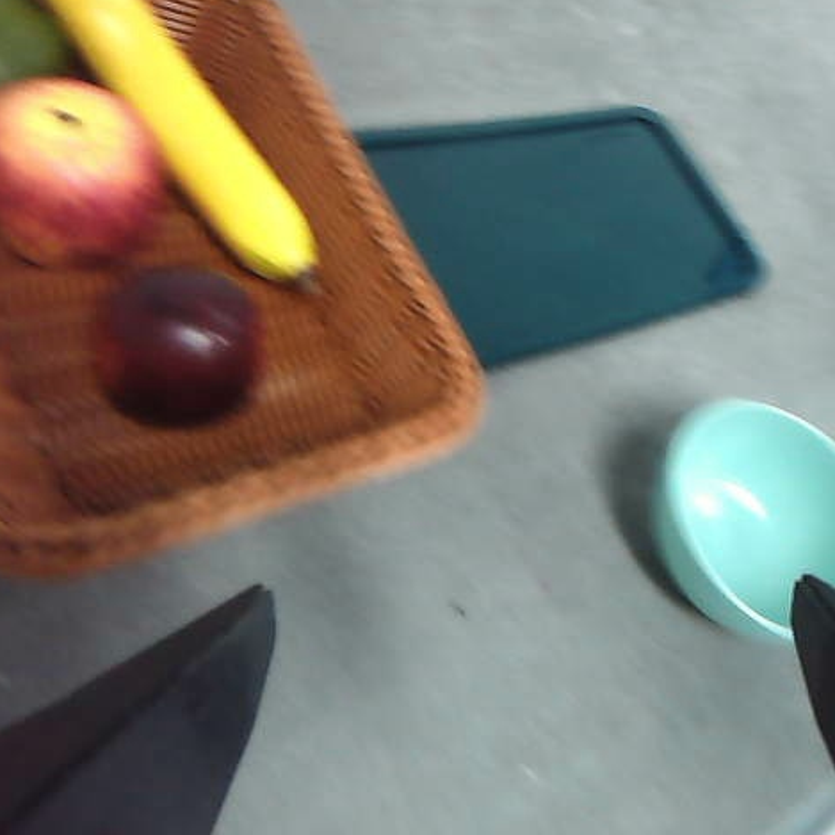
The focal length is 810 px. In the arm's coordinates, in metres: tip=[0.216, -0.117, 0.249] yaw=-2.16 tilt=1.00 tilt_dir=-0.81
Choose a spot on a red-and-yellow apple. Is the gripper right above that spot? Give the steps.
Red-and-yellow apple: pixel (66, 166)
Where the gripper would land: (340, 825)
Error right in the image ≈ -0.143 m
Error up in the image ≈ 0.204 m
Image right, in the arm's axes = (cos(yaw), sin(yaw)) = (cos(-2.16), sin(-2.16)) = (-0.556, -0.831)
Image up, in the arm's axes = (-sin(yaw), cos(yaw)) = (0.831, -0.556)
Move = error right × image right + error up × image up = -0.143 × (-0.556, -0.831) + 0.204 × (0.831, -0.556) = (0.249, 0.005) m
New position = tip + move = (0.216, -0.117) + (0.249, 0.005) = (0.465, -0.112) m
Distance to move = √(0.249² + 0.005²) = 0.249 m
Lined up (within 0.02 m)? 0.249 ≥ 0.02, so no
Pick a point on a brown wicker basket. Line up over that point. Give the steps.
Brown wicker basket: pixel (70, 488)
Where the gripper would land: (340, 825)
Error right in the image ≈ -0.121 m
Error up in the image ≈ 0.109 m
Image right, in the arm's axes = (cos(yaw), sin(yaw)) = (cos(-2.16), sin(-2.16)) = (-0.556, -0.831)
Image up, in the arm's axes = (-sin(yaw), cos(yaw)) = (0.831, -0.556)
Move = error right × image right + error up × image up = -0.121 × (-0.556, -0.831) + 0.109 × (0.831, -0.556) = (0.158, 0.040) m
New position = tip + move = (0.216, -0.117) + (0.158, 0.040) = (0.374, -0.077) m
Distance to move = √(0.158² + 0.040²) = 0.163 m
Already lined up (within 0.02 m)? 0.163 ≥ 0.02, so no
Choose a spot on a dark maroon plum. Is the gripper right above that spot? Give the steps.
Dark maroon plum: pixel (177, 328)
Where the gripper would land: (340, 825)
Error right in the image ≈ -0.090 m
Error up in the image ≈ 0.147 m
Image right, in the arm's axes = (cos(yaw), sin(yaw)) = (cos(-2.16), sin(-2.16)) = (-0.556, -0.831)
Image up, in the arm's axes = (-sin(yaw), cos(yaw)) = (0.831, -0.556)
Move = error right × image right + error up × image up = -0.090 × (-0.556, -0.831) + 0.147 × (0.831, -0.556) = (0.172, -0.007) m
New position = tip + move = (0.216, -0.117) + (0.172, -0.007) = (0.388, -0.124) m
Distance to move = √(0.172² + (-0.007)²) = 0.172 m
Lined up (within 0.02 m)? 0.172 ≥ 0.02, so no
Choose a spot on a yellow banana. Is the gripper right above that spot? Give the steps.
Yellow banana: pixel (228, 180)
Where the gripper would land: (340, 825)
Error right in the image ≈ -0.092 m
Error up in the image ≈ 0.245 m
Image right, in the arm's axes = (cos(yaw), sin(yaw)) = (cos(-2.16), sin(-2.16)) = (-0.556, -0.831)
Image up, in the arm's axes = (-sin(yaw), cos(yaw)) = (0.831, -0.556)
Move = error right × image right + error up × image up = -0.092 × (-0.556, -0.831) + 0.245 × (0.831, -0.556) = (0.255, -0.060) m
New position = tip + move = (0.216, -0.117) + (0.255, -0.060) = (0.471, -0.177) m
Distance to move = √(0.255² + (-0.060)²) = 0.262 m
Lined up (within 0.02 m)? 0.262 ≥ 0.02, so no
